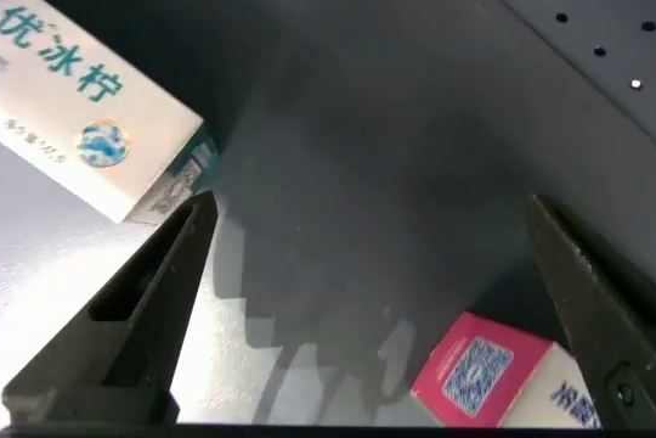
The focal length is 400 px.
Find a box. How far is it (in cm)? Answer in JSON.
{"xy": [51, 93], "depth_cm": 11.7}
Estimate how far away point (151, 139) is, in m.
0.12
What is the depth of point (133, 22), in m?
0.18
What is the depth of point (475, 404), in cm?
14.7
